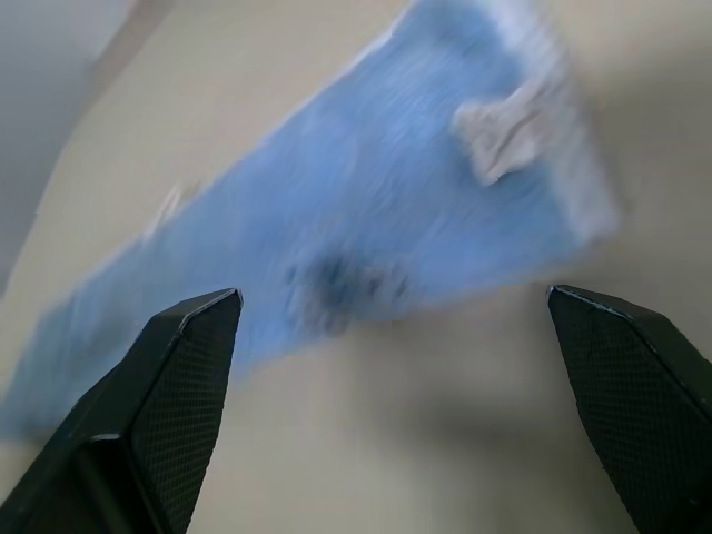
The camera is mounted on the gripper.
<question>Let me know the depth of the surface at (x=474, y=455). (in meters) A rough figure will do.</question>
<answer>0.10</answer>
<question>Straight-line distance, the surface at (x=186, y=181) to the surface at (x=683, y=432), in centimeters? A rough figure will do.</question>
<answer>26</answer>
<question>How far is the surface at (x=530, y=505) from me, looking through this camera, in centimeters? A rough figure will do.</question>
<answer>9</answer>
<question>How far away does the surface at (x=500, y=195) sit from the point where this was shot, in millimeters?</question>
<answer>107</answer>
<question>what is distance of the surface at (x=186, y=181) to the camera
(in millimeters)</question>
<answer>260</answer>
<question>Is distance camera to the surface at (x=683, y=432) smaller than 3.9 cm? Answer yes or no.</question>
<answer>no</answer>
